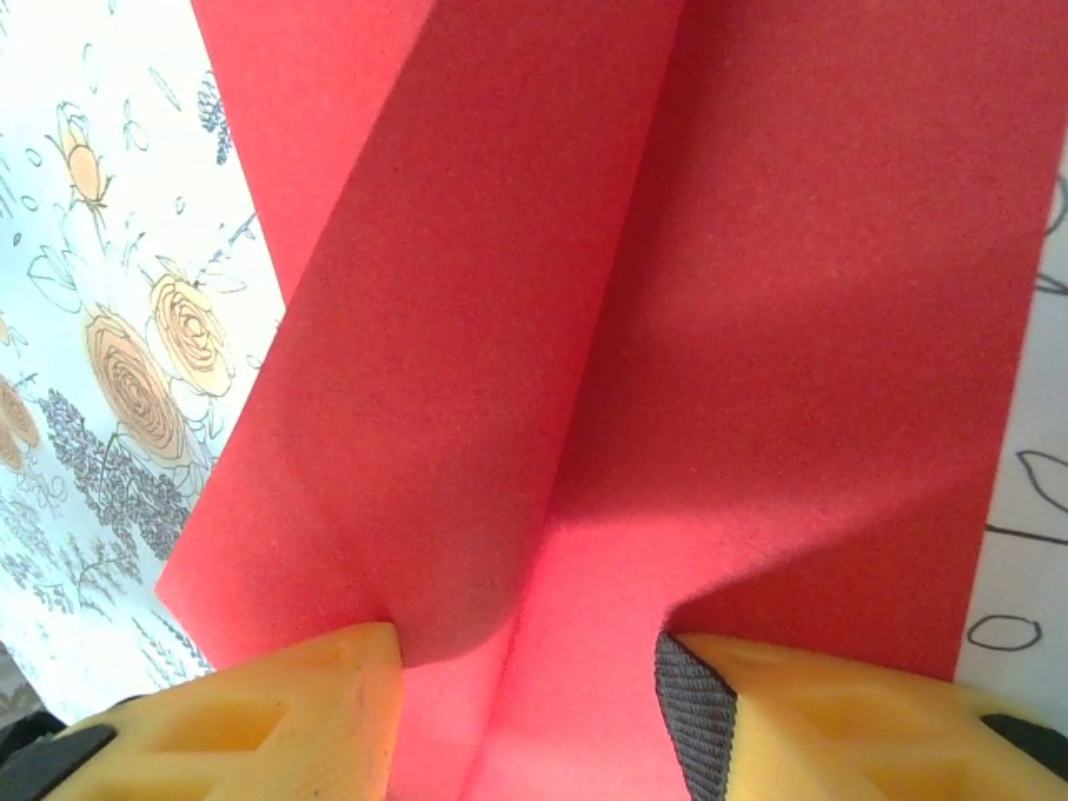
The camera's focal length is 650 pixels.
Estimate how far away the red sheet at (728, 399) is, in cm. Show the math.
True span ≈ 7.9 cm
Opposite edges: (291, 311), (996, 453)
Span in the image = √((996 - 291)² + (453 - 311)²) = 719 px
Depth = focal length × true span / span in the image = 650 × 7.9 / 719 = 7.1 cm
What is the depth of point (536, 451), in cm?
8.2
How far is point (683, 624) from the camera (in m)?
0.085
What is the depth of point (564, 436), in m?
0.083
